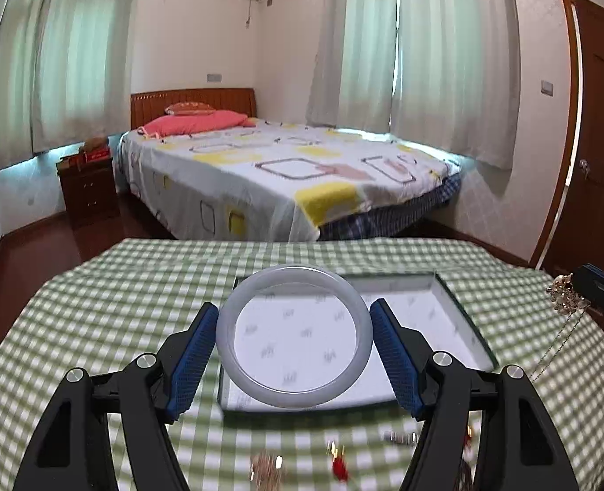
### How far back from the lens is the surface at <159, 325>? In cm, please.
32.8 cm

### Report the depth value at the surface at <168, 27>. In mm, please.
1637 mm

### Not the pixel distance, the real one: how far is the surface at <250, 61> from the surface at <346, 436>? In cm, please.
315.3 cm

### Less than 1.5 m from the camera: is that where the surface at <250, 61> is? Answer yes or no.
No

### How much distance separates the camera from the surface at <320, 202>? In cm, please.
64.2 cm

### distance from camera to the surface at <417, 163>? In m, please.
1.297 m

